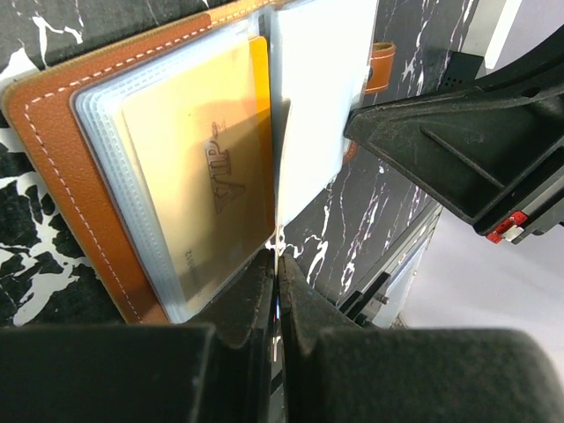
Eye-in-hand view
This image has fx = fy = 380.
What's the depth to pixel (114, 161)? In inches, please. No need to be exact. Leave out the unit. 4
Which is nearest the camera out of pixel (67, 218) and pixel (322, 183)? pixel (67, 218)
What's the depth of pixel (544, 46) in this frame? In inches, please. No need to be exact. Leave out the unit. 7
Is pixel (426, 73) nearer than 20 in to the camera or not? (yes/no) Yes
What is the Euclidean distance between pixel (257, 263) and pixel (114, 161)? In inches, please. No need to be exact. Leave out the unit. 2
